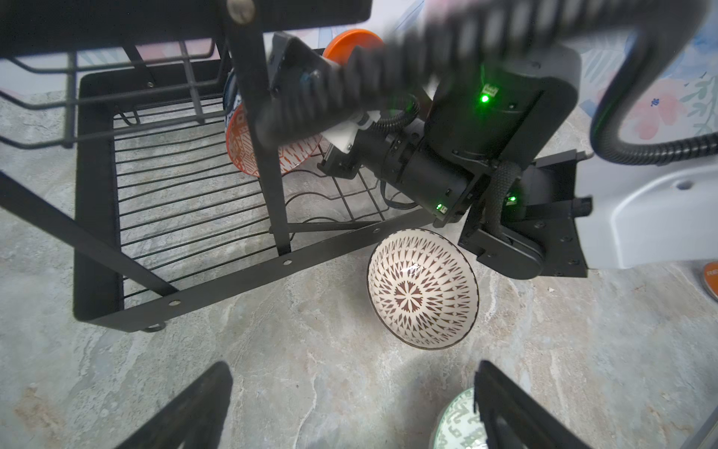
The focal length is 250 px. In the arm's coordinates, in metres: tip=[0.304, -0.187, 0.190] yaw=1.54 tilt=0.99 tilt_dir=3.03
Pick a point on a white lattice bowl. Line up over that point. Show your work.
White lattice bowl: pixel (422, 287)
Spot straight below the gripper: (328, 381)
Offset right in the image ≈ 0.105 m
Offset up in the image ≈ 0.087 m
Image right, in the arm's axes = (cos(yaw), sin(yaw)) = (cos(1.54), sin(1.54)) = (0.031, 1.000)
Image up, in the arm's axes = (-sin(yaw), cos(yaw)) = (-1.000, 0.031)
Move = offset right · image right + offset up · image up = 0.105 · (0.031, 1.000) + 0.087 · (-1.000, 0.031) = (-0.084, 0.108) m
Goal = tip + move = (0.304, -0.187) + (-0.084, 0.108) = (0.220, -0.079) m
Distance to move = √((-0.084)² + 0.108²) = 0.137 m
Lined up already (within 0.02 m)? 0.137 ≥ 0.02, so no
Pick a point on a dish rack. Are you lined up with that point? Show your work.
Dish rack: pixel (183, 231)
Spot straight below the gripper: (328, 381)
Offset right in the image ≈ -0.175 m
Offset up in the image ≈ 0.144 m
Image right, in the arm's axes = (cos(yaw), sin(yaw)) = (cos(1.54), sin(1.54)) = (0.031, 1.000)
Image up, in the arm's axes = (-sin(yaw), cos(yaw)) = (-1.000, 0.031)
Move = offset right · image right + offset up · image up = -0.175 · (0.031, 1.000) + 0.144 · (-1.000, 0.031) = (-0.149, -0.171) m
Goal = tip + move = (0.304, -0.187) + (-0.149, -0.171) = (0.155, -0.358) m
Distance to move = √((-0.149)² + (-0.171)²) = 0.227 m
Lined up (within 0.02 m)? 0.227 ≥ 0.02, so no
